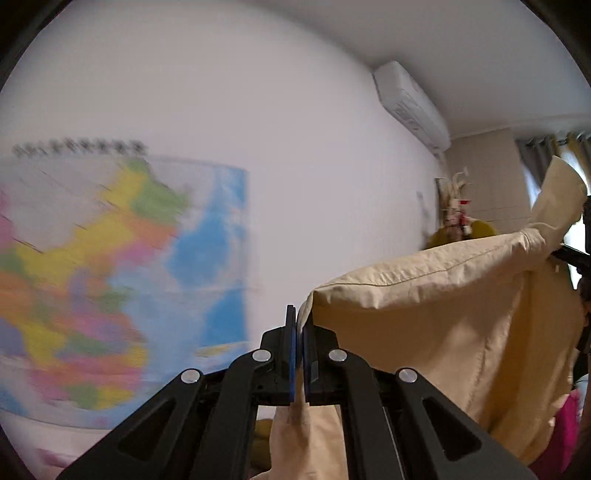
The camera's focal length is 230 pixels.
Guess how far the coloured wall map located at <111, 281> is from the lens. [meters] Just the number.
0.30
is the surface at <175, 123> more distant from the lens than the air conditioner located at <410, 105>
No
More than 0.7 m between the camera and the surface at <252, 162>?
No
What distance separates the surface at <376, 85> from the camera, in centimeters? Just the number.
89
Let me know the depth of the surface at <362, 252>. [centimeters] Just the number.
67
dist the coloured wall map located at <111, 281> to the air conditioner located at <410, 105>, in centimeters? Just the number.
138
